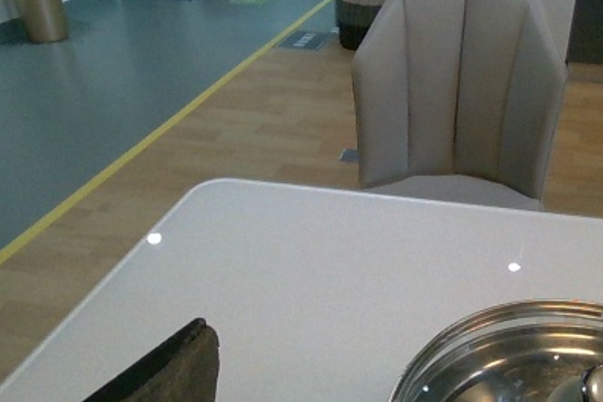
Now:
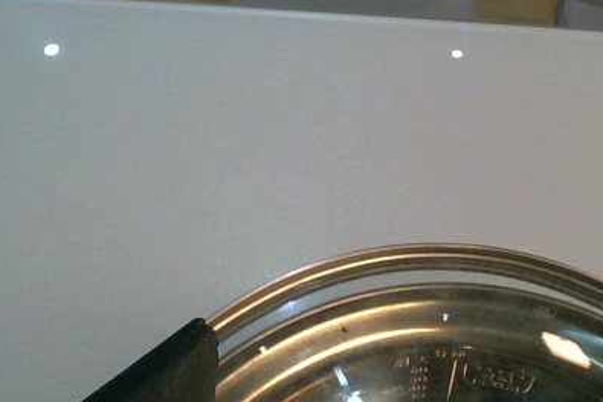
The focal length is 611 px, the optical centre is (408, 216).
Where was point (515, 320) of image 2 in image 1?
out of view
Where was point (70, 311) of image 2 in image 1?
[294, 372]
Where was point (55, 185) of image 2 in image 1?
[276, 297]
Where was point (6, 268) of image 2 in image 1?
[249, 344]
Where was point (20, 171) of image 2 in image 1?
[252, 287]
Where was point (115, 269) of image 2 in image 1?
[321, 350]
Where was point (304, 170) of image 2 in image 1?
[445, 300]
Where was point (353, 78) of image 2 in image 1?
[475, 245]
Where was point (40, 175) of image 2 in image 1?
[265, 290]
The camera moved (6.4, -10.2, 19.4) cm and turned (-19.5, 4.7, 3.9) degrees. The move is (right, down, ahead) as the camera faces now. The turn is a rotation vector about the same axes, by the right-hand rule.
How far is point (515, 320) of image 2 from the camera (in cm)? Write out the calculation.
In image 1: out of view, so can't triangulate
Estimated depth ≈ 22.9 cm
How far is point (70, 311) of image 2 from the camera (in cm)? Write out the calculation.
In image 1: (294, 372)
Lens distortion: small
Without the rotation = (294, 372) rotated by (19.5, -4.7, -3.9) degrees = (249, 171)
Disparity in x = 249 - 70 = 179 px
Pixels from centre = 249 - 408 = -159 px
Depth = (focal length · move right - pixels from centre · move ahead) / disparity = (611 · 6.4 - (-159) · 19.4) / 179 = (3910.4 - (-3084.6)) / 179 = 6995 / 179 = 39.1 cm
